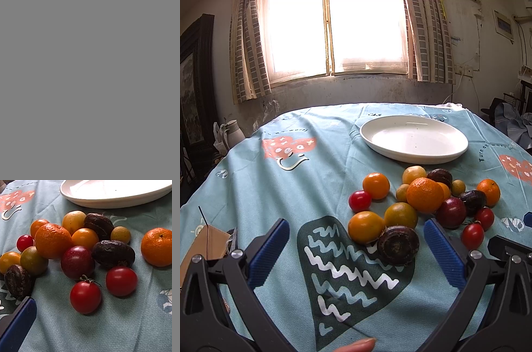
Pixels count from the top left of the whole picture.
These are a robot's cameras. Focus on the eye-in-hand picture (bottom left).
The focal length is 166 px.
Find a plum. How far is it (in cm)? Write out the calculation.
Location: (78, 262)
Opposite edges: (61, 267), (92, 258)
Size in the image = √((92 - 61)² + (267 - 258)²) = 32 px
Real size ≈ 3.5 cm
Distance from the camera = focal length · real size / size in the image = 166 · 3.5 / 32 = 18.2 cm
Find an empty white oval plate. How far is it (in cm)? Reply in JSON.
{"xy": [121, 182], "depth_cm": 34.6}
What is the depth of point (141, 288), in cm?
16.1
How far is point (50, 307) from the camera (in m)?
0.17
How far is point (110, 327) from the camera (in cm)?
13.7
